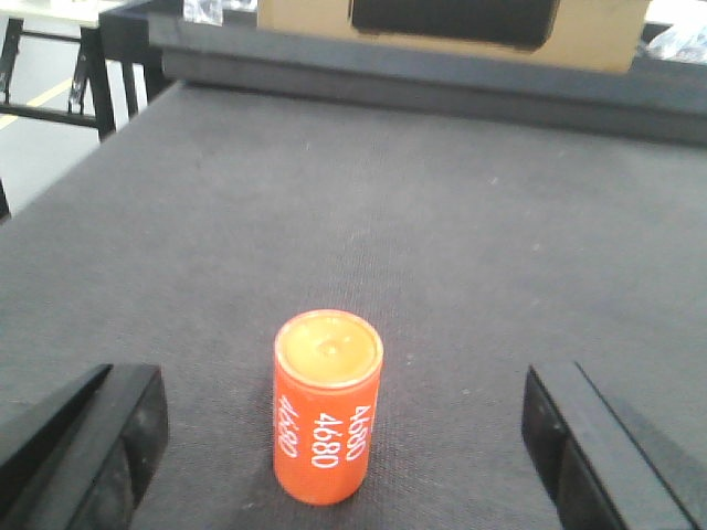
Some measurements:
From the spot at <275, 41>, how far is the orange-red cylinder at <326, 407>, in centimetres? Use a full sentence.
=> The spot at <275, 41> and the orange-red cylinder at <326, 407> are 53.5 centimetres apart.
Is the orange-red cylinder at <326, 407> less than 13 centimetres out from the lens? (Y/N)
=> N.
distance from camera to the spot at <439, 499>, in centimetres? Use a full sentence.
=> From the viewpoint of this photo, the spot at <439, 499> is 26.1 centimetres away.
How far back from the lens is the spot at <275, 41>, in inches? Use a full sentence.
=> The spot at <275, 41> appears at a camera distance of 25.5 inches.
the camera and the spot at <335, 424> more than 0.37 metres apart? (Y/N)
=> N.
